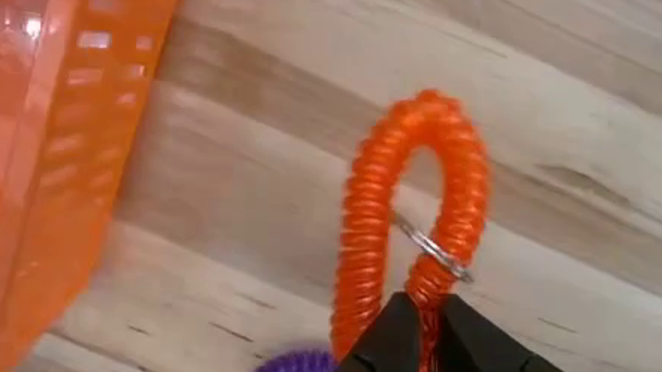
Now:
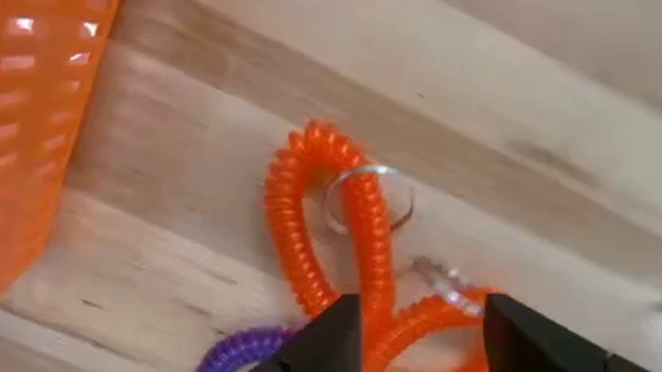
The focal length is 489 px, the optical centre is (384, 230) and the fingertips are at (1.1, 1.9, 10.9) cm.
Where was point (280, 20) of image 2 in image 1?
[316, 53]
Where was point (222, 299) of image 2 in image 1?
[261, 324]
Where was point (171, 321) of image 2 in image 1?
[213, 346]
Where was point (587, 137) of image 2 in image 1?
[620, 158]
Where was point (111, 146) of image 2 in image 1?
[155, 177]
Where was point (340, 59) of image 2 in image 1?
[375, 89]
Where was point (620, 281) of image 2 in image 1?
[659, 302]
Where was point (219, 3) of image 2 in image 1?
[257, 39]
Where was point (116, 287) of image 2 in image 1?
[160, 313]
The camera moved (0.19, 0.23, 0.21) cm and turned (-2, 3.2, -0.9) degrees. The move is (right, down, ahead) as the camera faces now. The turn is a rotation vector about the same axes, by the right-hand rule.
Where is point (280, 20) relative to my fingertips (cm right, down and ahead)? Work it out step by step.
Match in image 1: (316, 53)
Lens distortion: small, but there's too little parallax to triangulate reliably
Depth ≈ 12.5 cm
Right of the camera = (x - centre x) × depth / focal length = (280 - 384) × 12.5 / 489 = -2.7 cm
Down from the camera = (y - centre y) × depth / focal length = (20 - 230) × 12.5 / 489 = -5.4 cm
Offset = (right, down, depth) - fingertips = (-2.7, -5.4, 12.5) - (1.1, 1.9, 10.9) = (-3.8, -7.3, 1.6) cm
Would closing now pinch that exact spot? no
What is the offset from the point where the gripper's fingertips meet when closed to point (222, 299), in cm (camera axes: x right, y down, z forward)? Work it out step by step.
Match in image 1: (261, 324)
Lens distortion: small
With the camera's turn undone = (261, 324) rotated by (2, -3.2, 0.9) degrees = (231, 306)
Parallax in x = 231 - 222 = 9 px, too small to triangulate
Depth ≈ 14.8 cm
Right of the camera = (x - centre x) × depth / focal length = (222 - 384) × 14.8 / 489 = -4.9 cm
Down from the camera = (y - centre y) × depth / focal length = (299 - 230) × 14.8 / 489 = 2.1 cm
Offset = (right, down, depth) - fingertips = (-4.9, 2.1, 14.8) - (1.1, 1.9, 10.9) = (-6.0, 0.2, 3.9) cm
Would closing now pinch that exact spot? no
